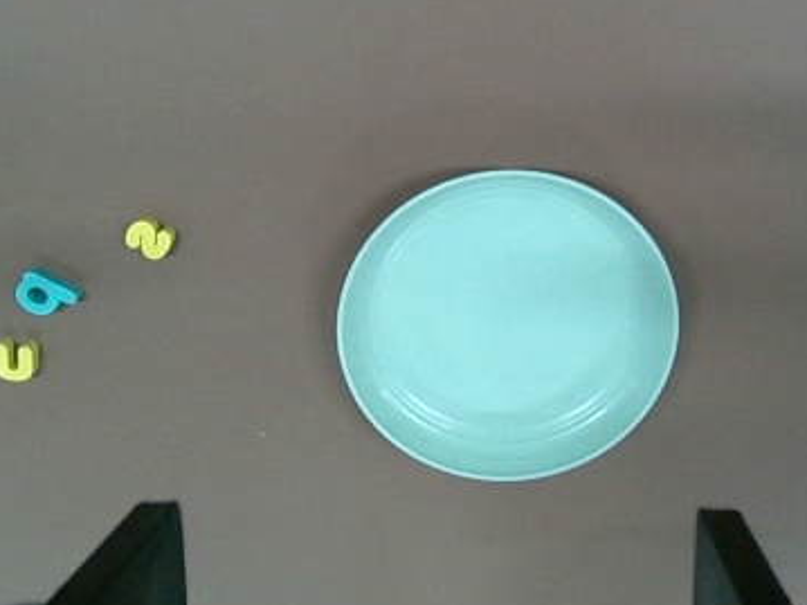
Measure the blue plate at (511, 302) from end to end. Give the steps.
Physical size ≈ 19.6 cm
Edge pixels: (338, 326), (677, 326)
Size in pixels = 677 - 338 = 339 px
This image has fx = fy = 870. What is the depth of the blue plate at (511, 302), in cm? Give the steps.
Depth = focal length × physical size / size in pixels = 870 × 19.6 / 339 = 50.3 cm
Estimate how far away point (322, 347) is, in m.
0.527
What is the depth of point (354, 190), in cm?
49.7
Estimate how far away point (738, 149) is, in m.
0.498
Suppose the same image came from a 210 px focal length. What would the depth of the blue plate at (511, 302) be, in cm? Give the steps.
Depth = focal length × physical size / size in pixels = 210 × 19.6 / 339 = 12.1 cm
